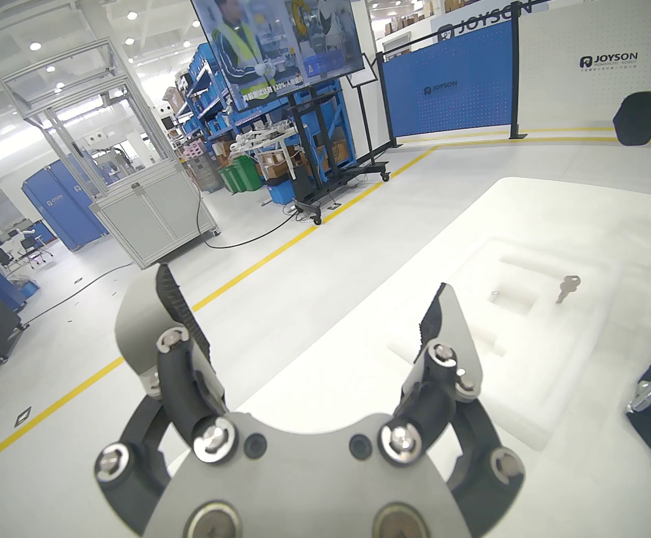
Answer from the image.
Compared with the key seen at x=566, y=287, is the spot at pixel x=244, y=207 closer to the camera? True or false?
false
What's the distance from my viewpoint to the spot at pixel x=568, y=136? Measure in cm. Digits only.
225.7
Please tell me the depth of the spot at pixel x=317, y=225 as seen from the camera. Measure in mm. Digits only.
2317
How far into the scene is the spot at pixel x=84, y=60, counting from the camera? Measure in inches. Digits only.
77.6
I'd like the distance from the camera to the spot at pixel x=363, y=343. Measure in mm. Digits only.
391
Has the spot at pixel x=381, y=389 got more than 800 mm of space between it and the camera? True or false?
false
